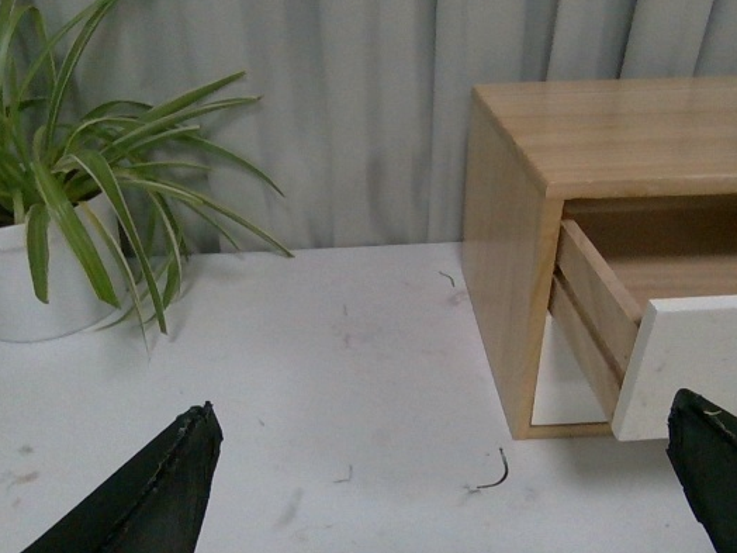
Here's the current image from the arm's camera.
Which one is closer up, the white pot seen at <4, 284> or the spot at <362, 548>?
Going with the spot at <362, 548>.
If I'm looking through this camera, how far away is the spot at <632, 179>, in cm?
The depth is 31.2 cm.
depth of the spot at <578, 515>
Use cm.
36.5 cm from the camera.
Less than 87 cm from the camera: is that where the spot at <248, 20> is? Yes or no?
Yes.
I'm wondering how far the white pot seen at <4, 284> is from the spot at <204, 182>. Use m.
My estimate is 0.223 m.
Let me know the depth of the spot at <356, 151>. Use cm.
Around 62.3 cm.
